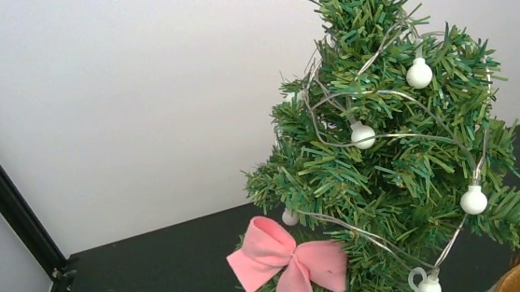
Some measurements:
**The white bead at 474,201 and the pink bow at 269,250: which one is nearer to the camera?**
the white bead

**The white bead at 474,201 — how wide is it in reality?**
0.6 inches

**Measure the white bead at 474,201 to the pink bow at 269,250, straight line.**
6.5 inches

